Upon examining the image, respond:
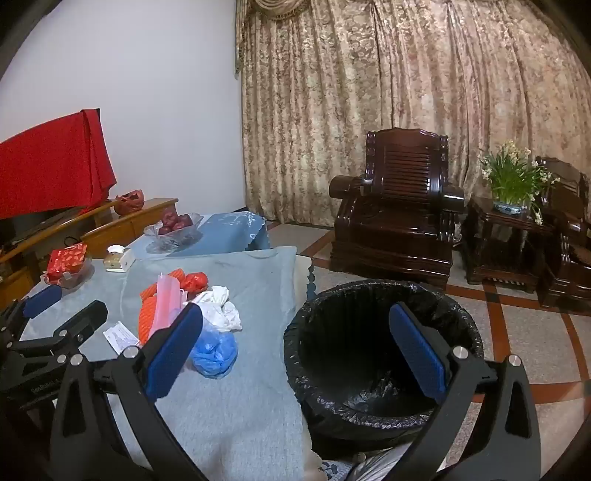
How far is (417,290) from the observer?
16.48 inches

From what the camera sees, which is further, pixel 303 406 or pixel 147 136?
pixel 147 136

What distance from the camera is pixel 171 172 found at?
1819 millimetres

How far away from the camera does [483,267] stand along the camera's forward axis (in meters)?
1.099

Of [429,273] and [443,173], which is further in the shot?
[443,173]

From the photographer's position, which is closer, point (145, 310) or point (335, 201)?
point (145, 310)

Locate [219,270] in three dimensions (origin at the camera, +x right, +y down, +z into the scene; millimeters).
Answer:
(-214, 77, 607)

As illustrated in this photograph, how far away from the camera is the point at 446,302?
0.366 m

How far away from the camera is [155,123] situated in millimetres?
1534

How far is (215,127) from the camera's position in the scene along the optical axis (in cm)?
215.0

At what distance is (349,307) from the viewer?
462mm

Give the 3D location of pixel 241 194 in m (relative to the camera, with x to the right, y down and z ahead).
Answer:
(-0.679, -0.595, 2.690)

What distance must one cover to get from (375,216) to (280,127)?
1479 millimetres

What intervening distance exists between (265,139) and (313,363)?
244.6 centimetres

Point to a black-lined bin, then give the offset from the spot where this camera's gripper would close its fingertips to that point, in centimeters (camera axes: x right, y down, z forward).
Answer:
[380, 333], offset (19.4, 17.3, 34.1)

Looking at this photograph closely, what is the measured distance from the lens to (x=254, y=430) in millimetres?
212

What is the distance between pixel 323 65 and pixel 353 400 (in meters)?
2.483

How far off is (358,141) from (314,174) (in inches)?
23.10
